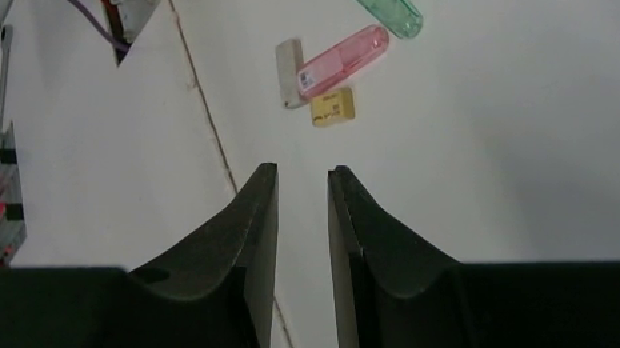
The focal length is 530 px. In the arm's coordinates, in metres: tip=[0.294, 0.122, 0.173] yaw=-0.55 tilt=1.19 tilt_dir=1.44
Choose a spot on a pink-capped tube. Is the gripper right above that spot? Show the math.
Pink-capped tube: at (323, 72)
Going straight down, the gripper lands at: (557, 178)
Offset right in the image ≈ -0.159 m
Offset up in the image ≈ 0.082 m
Image right, in the arm's axes = (cos(yaw), sin(yaw)) = (cos(-0.55), sin(-0.55)) = (0.853, -0.523)
Image up, in the arm's axes = (-sin(yaw), cos(yaw)) = (0.523, 0.853)
Move = offset right × image right + offset up × image up = -0.159 × (0.853, -0.523) + 0.082 × (0.523, 0.853) = (-0.093, 0.153) m
New position = tip + move = (0.294, 0.122) + (-0.093, 0.153) = (0.201, 0.275) m
Distance to move = √((-0.093)² + 0.153²) = 0.179 m
Lined up (within 0.02 m)? 0.179 ≥ 0.02, so no
